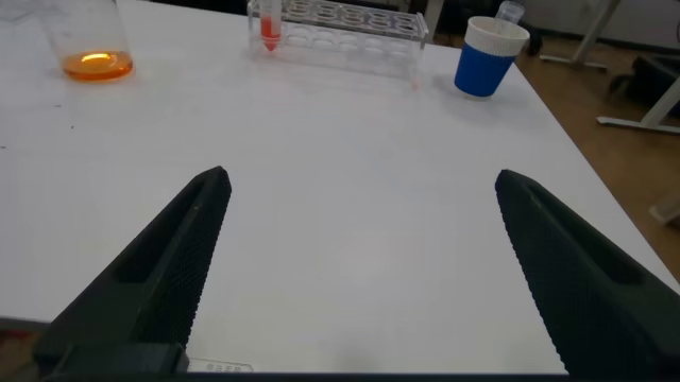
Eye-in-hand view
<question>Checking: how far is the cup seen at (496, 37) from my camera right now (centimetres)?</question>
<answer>41.6 centimetres</answer>
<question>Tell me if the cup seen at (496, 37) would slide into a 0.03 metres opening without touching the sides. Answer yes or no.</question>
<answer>no</answer>
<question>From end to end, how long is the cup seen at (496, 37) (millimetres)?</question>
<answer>101 millimetres</answer>
